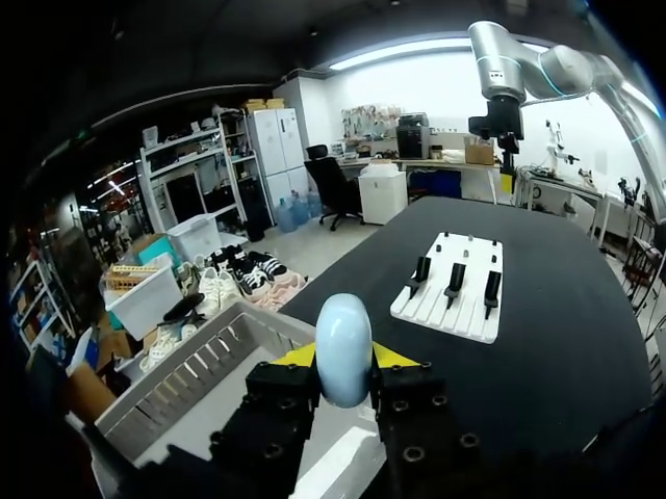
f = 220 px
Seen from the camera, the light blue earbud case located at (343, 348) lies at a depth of 0.08 metres.
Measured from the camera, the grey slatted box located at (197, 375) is 0.20 metres away.
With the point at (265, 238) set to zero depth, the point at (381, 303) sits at -2.60 metres.
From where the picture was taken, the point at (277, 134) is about 2.87 metres away.
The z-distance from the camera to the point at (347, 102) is 3.14 metres.
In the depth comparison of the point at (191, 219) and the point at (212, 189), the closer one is the point at (191, 219).
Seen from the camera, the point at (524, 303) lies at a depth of 0.26 metres.
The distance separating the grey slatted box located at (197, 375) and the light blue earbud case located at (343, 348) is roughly 0.25 metres.
